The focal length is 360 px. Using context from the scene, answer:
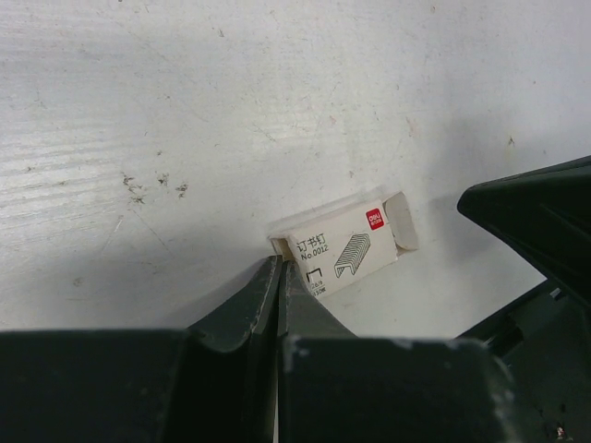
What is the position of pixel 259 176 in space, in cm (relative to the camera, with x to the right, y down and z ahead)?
(-1.4, -2.0, 15.1)

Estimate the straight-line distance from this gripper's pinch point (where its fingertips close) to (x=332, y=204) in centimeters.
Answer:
4.1

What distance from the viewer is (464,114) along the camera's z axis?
0.737 feet

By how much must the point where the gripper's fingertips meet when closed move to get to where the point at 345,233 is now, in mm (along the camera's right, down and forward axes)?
(27, -14, 2)

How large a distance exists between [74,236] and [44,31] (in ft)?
0.216

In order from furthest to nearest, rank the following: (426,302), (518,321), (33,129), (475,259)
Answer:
(518,321) → (475,259) → (426,302) → (33,129)

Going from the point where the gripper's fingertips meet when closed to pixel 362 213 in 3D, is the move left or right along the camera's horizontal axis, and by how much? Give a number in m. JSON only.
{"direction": "right", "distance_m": 0.035}

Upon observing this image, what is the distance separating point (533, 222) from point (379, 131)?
82 mm

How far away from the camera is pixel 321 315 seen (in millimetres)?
87

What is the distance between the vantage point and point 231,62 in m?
0.146

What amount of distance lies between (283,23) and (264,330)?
0.139m

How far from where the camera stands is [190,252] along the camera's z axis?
136mm

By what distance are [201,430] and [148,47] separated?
0.431ft

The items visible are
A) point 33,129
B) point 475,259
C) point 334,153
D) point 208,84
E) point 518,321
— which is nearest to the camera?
point 33,129

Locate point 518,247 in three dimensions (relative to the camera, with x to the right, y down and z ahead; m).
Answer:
(0.100, 0.010, 0.160)

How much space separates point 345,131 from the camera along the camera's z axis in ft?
0.576

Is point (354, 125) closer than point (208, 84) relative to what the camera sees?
No

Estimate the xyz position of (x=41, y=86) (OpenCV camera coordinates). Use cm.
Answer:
(-8.0, -4.4, 11.3)

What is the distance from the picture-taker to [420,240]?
0.199 metres

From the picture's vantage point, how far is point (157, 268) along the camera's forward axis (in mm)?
129

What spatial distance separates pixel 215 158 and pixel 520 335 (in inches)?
9.57

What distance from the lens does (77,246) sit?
117 millimetres

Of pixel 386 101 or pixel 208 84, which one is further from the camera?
pixel 386 101

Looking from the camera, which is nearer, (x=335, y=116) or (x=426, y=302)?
(x=335, y=116)

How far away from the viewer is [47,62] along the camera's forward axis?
11.4 centimetres

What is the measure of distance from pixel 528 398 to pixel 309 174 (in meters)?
0.229

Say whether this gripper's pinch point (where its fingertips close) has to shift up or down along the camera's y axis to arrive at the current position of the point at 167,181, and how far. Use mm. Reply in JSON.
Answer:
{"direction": "up", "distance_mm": 33}
